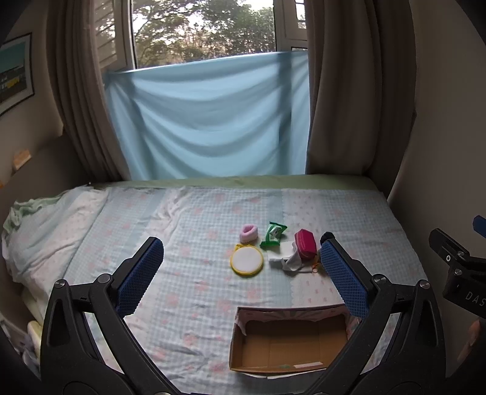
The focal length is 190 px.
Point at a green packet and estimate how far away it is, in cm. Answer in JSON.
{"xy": [275, 229], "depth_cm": 64.7}
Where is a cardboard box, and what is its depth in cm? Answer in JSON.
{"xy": [272, 342], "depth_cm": 36.9}
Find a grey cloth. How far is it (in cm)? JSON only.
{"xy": [345, 81], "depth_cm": 64.2}
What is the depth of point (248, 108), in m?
0.967
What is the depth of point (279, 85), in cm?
88.2
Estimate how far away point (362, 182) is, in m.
0.859
